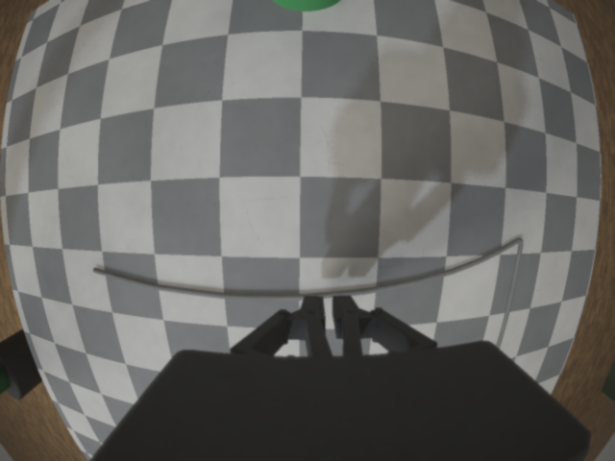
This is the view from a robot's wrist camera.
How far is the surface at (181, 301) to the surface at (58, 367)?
Approximately 22.2 cm.

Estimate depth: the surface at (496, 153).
Close to 17.9 cm.

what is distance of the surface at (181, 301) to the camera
About 19.2 cm.

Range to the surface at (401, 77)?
About 17.1 cm.

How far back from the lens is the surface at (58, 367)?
That's 20.5 cm.

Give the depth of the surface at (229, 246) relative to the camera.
Looks like 18.7 cm.

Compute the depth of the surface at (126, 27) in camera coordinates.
The surface at (126, 27) sits about 15.8 cm away.

